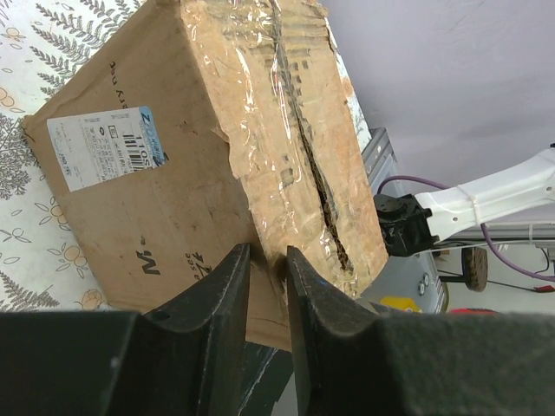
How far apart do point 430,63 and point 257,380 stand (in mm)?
613

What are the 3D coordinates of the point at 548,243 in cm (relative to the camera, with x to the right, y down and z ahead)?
(56.0, 6.6, 67.7)

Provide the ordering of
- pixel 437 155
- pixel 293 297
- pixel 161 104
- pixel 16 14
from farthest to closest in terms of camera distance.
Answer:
pixel 437 155 → pixel 16 14 → pixel 161 104 → pixel 293 297

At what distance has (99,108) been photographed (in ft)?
0.56

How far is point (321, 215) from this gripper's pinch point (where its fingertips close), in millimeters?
37

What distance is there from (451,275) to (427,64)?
58.67 inches

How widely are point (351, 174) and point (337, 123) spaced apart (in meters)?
0.03

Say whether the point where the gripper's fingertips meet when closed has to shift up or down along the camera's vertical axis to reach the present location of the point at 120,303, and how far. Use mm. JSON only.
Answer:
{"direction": "down", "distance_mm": 58}

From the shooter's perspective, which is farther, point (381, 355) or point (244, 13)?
point (244, 13)

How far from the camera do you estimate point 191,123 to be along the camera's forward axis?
0.440 feet

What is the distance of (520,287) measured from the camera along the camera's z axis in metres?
2.09

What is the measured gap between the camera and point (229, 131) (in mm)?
129

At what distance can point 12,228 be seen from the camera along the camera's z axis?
252 mm

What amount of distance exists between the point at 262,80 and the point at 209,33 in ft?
0.10

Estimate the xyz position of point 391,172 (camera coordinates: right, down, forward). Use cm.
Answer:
(27.7, -8.8, 77.9)

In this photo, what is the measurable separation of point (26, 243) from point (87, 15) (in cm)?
20.8

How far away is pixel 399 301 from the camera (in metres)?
0.68

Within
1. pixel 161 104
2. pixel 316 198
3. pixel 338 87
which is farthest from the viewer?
pixel 338 87

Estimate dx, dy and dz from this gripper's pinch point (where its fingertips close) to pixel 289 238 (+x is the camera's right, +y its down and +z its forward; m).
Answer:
(0.009, -0.006, 0.001)

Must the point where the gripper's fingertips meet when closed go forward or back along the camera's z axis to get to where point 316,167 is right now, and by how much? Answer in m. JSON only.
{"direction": "forward", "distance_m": 0.021}

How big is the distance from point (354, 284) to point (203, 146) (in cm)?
10.9

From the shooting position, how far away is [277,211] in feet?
0.48

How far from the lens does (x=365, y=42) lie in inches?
25.91

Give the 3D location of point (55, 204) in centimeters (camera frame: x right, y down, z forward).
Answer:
(-17.5, -0.5, 27.3)

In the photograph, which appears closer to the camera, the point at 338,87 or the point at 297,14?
the point at 297,14

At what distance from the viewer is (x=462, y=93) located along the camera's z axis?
63.0 centimetres

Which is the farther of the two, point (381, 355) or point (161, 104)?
point (161, 104)
